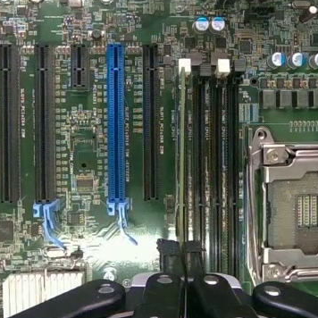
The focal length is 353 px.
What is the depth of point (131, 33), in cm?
21.1
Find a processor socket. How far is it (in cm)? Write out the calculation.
Location: (311, 211)
Endpoints: (311, 144), (311, 280)
Size in the image = 280 - 144 = 136 px
True size ≈ 8.4 cm
Depth = focal length · true size / size in the image = 353 · 8.4 / 136 = 21.8 cm
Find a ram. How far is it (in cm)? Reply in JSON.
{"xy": [181, 161], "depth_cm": 20.9}
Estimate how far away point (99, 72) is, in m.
0.21
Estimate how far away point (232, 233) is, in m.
0.21
